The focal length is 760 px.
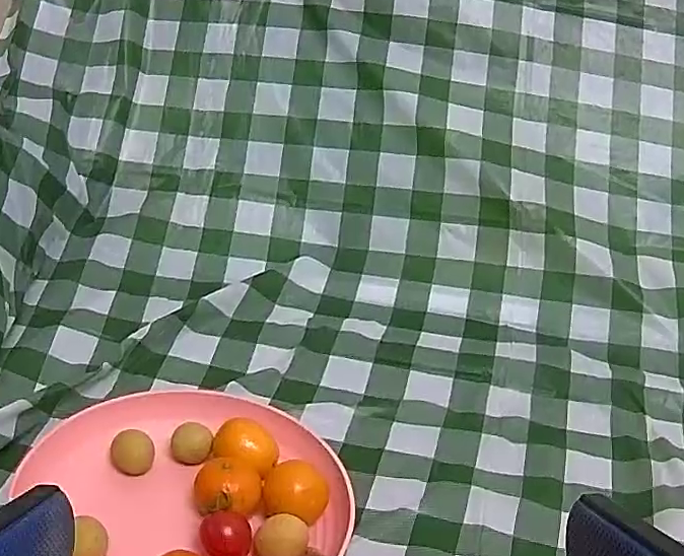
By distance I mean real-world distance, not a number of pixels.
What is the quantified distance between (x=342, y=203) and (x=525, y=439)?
0.285 m

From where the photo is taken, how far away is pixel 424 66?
2.257 ft

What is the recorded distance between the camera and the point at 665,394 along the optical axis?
545 millimetres

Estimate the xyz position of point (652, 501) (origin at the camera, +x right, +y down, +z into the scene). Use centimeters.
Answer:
(20.0, 14.1, 44.4)

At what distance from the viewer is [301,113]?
2.296 ft

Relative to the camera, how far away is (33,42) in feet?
2.178

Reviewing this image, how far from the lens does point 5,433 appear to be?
450 mm

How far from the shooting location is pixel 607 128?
2.196ft

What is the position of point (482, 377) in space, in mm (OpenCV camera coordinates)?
(106, 74, 561)

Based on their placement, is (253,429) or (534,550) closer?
(534,550)

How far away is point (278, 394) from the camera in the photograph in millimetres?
538

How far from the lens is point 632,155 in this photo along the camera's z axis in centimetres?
66.2

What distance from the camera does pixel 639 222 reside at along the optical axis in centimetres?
64.4

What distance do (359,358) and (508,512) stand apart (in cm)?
18.2

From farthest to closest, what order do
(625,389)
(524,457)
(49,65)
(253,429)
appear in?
(49,65), (625,389), (524,457), (253,429)

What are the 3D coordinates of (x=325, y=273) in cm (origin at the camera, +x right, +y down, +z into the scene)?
(-1.5, -0.4, 66.6)

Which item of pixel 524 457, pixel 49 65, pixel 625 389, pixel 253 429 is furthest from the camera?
pixel 49 65

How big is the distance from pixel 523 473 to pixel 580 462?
45 mm

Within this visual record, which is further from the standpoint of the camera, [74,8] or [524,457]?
[74,8]

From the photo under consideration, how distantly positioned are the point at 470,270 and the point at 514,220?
0.190 feet

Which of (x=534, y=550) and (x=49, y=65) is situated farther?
(x=49, y=65)

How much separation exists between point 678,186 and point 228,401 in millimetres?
451

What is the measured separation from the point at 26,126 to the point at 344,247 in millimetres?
302
